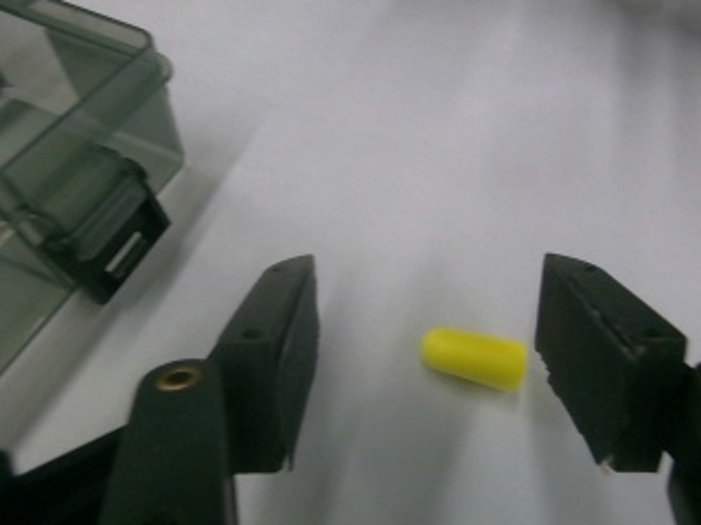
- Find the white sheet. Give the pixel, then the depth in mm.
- [485, 132], 167 mm
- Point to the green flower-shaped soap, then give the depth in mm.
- I can't find the green flower-shaped soap in this picture.
